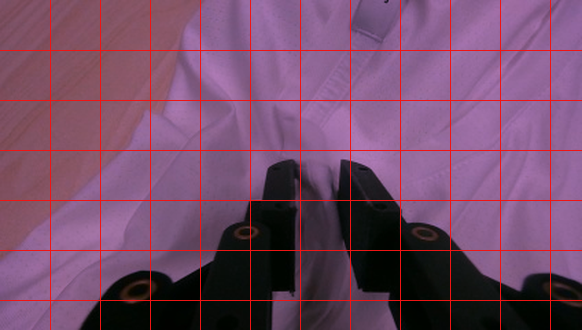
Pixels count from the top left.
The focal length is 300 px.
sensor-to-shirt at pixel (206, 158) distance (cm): 12.5
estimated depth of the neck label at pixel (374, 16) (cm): 16.2
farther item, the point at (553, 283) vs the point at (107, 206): point at (107, 206)
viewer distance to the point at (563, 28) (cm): 16.9
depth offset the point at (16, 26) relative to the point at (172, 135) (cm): 2.5
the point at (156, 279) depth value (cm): 6.1
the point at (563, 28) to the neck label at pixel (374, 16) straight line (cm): 11.1
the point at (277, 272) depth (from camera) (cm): 8.0
